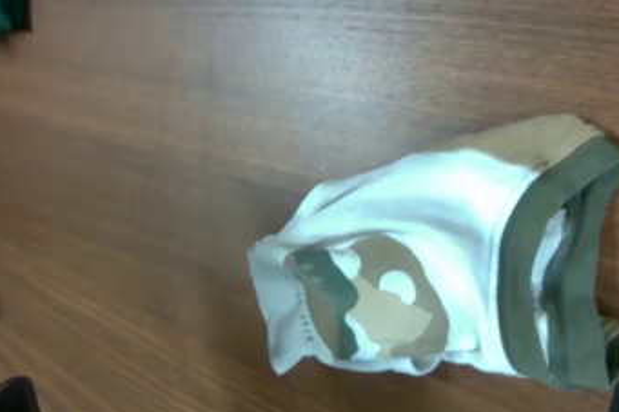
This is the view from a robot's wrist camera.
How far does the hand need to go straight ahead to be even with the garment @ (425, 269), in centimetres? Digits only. 16.2
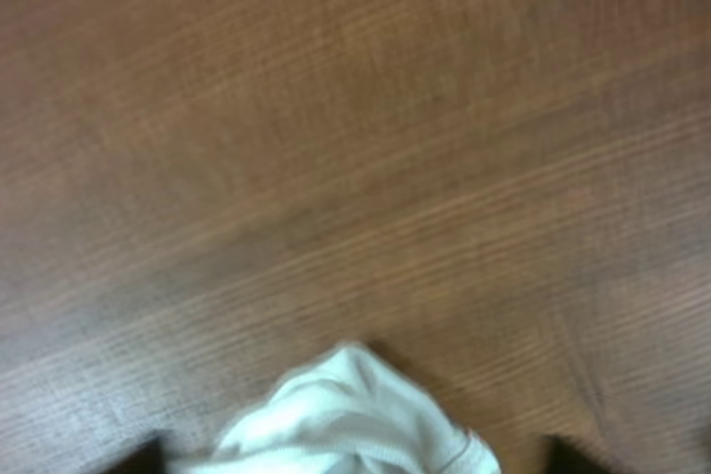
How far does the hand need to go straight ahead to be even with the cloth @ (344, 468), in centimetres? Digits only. 3.9
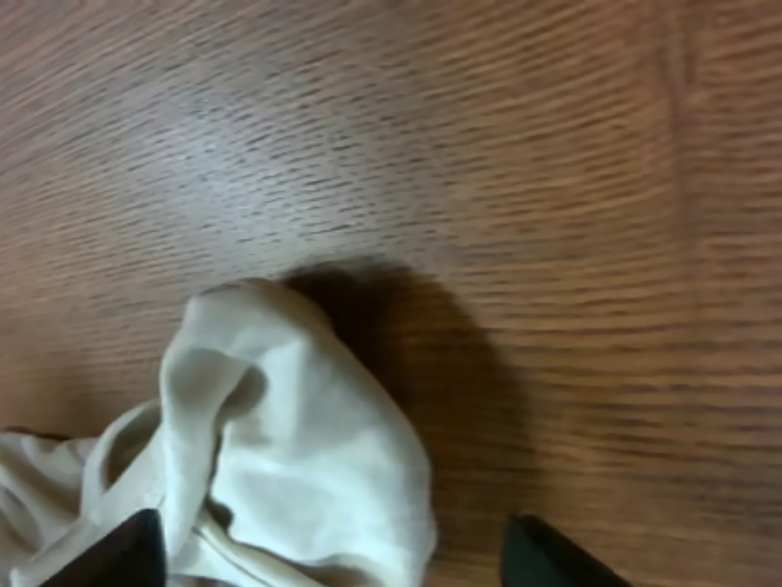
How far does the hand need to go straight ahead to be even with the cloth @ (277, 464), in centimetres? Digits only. 3.3
